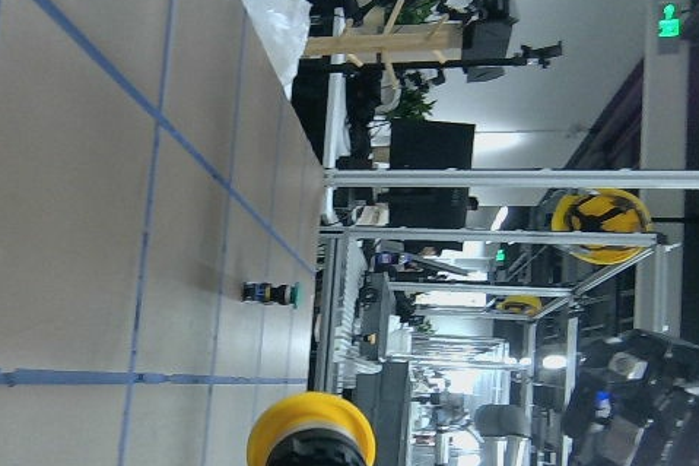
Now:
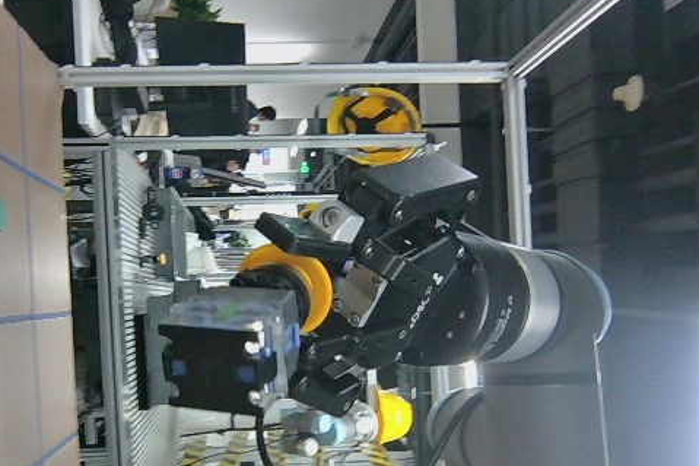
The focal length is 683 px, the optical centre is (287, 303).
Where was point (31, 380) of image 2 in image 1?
hidden
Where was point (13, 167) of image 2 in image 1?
[291, 254]
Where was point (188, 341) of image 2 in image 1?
moved
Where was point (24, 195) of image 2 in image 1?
[293, 277]
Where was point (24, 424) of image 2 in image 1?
out of view
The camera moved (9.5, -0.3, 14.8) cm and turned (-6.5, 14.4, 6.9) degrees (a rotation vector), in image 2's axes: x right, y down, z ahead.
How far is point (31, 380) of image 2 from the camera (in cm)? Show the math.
Match in image 1: hidden, so can't triangulate
Depth by eye ~ 103.3 cm
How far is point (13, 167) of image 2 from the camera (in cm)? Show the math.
Match in image 1: (291, 254)
Lens distortion: small
With the camera's turn undone = (291, 254) rotated by (6.5, -14.4, -6.9) degrees = (104, 183)
Shift in x = 104 - 13 = 91 px
Pixels from centre = 104 - 287 = -183 px
Depth = (focal length * move right - pixels from centre * move ahead) / shift = (683 * 9.5 - (-183) * 14.8) / 91 = (6488.5 - (-2708.4)) / 91 = 9196.9 / 91 = 101.1 cm
